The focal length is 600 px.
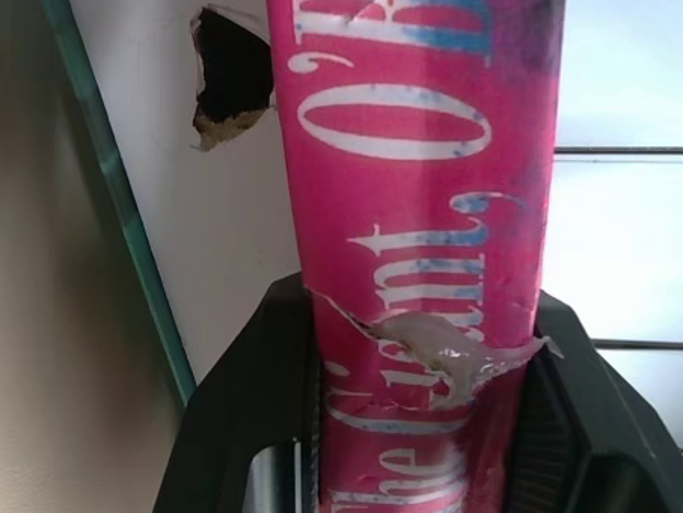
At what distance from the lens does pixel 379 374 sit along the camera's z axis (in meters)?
0.07

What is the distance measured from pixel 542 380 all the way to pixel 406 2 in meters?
0.04

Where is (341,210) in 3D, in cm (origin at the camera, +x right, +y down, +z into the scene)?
(0.0, -0.5, 6.3)

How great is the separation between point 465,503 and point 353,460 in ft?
0.05

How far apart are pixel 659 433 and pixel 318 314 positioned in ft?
0.13

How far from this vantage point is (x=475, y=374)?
0.220ft

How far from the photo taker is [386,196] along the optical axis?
2.42 inches

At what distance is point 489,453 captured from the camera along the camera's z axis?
0.07 m

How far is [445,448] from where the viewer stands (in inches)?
2.86

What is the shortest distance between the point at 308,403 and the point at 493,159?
3.2 centimetres

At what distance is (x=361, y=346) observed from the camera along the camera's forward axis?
68 mm

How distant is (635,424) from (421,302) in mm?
26

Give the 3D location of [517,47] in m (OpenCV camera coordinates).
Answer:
(0.017, -0.021, 0.058)

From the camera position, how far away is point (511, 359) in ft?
0.22

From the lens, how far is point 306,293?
0.07 metres

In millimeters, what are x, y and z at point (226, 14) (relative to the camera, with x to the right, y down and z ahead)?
(-17, -36, 87)

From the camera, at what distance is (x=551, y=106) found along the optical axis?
2.36 inches
